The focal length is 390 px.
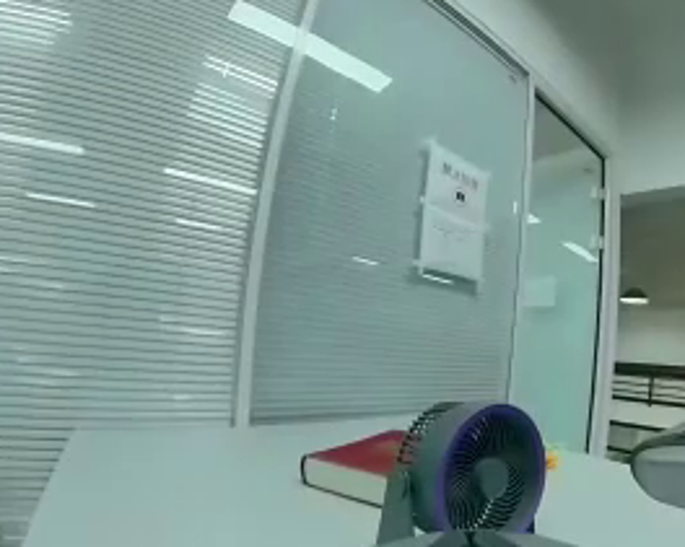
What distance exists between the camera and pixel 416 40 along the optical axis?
4.720ft

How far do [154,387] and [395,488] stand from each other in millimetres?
778

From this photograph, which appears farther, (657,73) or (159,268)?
(657,73)

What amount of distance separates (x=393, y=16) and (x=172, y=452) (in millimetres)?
1532

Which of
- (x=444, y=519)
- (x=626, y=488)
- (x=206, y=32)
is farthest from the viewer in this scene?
(x=206, y=32)

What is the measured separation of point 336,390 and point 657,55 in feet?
10.314

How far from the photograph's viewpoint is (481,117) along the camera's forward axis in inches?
62.27

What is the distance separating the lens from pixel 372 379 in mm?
1209

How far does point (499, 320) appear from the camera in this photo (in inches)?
60.07

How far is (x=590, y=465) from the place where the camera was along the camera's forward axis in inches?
25.49

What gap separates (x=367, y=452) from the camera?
0.633 meters

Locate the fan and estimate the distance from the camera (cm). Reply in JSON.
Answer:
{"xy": [470, 470], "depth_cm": 32.2}

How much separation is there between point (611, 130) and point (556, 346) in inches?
64.00

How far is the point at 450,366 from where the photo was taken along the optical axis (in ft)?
4.485

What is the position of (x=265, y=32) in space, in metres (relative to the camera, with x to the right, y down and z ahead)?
(-0.251, -0.707, 1.146)

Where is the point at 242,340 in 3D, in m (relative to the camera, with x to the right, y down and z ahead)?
(-0.256, 0.165, 1.020)

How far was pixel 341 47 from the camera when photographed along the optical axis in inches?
50.16

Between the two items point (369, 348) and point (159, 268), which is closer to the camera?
point (159, 268)
